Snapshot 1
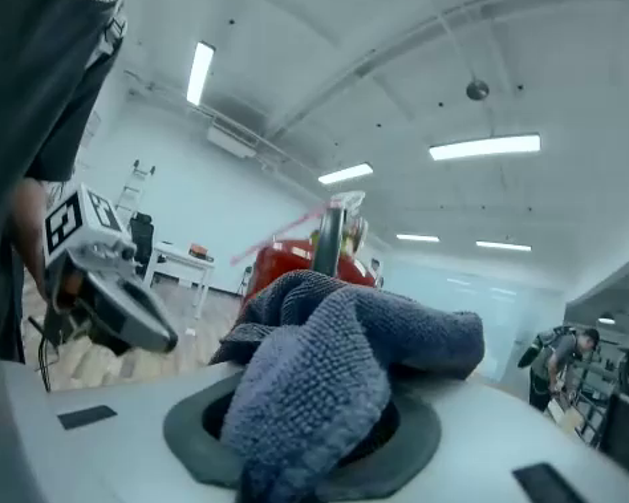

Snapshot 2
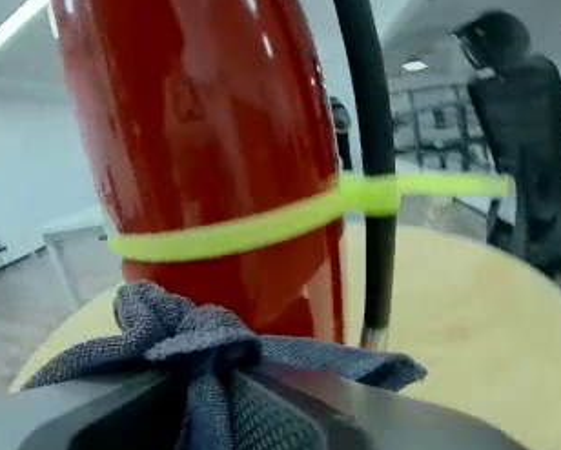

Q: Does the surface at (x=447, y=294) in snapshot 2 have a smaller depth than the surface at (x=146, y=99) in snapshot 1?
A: Yes.
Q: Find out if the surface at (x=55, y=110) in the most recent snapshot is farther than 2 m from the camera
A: Yes.
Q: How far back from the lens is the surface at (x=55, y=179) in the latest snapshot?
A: ~3.64 m.
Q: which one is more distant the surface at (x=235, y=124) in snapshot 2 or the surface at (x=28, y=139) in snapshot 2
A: The surface at (x=28, y=139) in snapshot 2.
